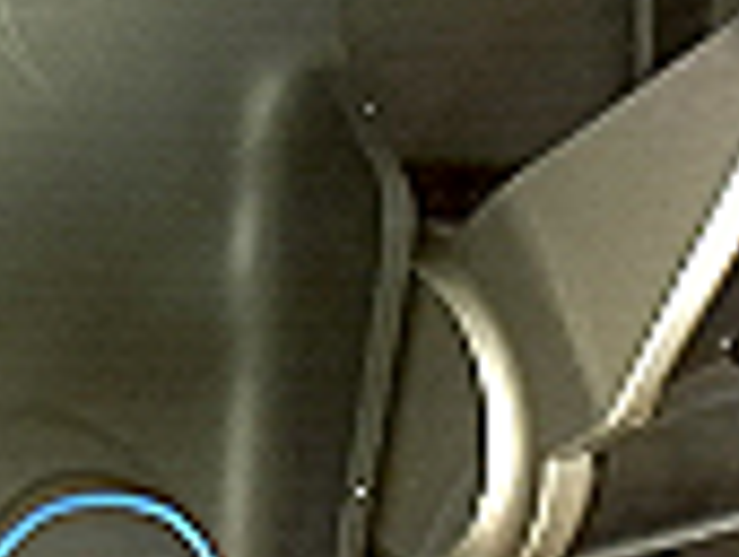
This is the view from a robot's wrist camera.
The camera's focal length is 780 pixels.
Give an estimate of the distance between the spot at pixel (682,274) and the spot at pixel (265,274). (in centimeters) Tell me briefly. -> Around 12.5 centimeters.
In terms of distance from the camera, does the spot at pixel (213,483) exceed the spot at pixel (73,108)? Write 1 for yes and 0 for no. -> 1
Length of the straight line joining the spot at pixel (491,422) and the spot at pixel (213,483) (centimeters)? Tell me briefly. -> Straight line: 10.0 centimeters.
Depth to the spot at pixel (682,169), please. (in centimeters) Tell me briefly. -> Approximately 19.7 centimeters.
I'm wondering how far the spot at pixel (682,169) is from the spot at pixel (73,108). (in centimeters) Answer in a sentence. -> It's about 16.4 centimeters.
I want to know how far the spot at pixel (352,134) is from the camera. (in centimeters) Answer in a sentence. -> The camera is 24.6 centimeters from the spot at pixel (352,134).
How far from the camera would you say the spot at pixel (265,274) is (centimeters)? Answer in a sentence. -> The camera is 25.7 centimeters from the spot at pixel (265,274).
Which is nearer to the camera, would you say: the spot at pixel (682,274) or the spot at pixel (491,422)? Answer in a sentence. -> The spot at pixel (682,274) is nearer.
